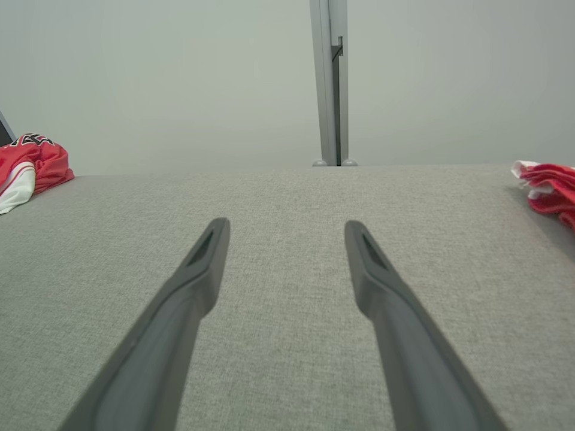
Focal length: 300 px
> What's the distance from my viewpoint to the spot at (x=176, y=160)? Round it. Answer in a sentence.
Looking through the camera, the spot at (x=176, y=160) is about 80 cm away.
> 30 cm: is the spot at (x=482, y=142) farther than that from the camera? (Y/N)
Y
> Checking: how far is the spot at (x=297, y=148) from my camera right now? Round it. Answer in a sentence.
The picture puts the spot at (x=297, y=148) at a depth of 70 cm.
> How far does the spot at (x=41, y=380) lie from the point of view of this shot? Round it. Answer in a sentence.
Relative to the camera, the spot at (x=41, y=380) sits at a depth of 19 cm.
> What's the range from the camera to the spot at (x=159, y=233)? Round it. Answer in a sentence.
The spot at (x=159, y=233) sits 30 cm from the camera.
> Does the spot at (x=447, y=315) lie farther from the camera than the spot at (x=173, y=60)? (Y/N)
N
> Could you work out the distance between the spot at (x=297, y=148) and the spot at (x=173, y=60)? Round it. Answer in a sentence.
The straight-line distance between the spot at (x=297, y=148) and the spot at (x=173, y=60) is 34 cm.
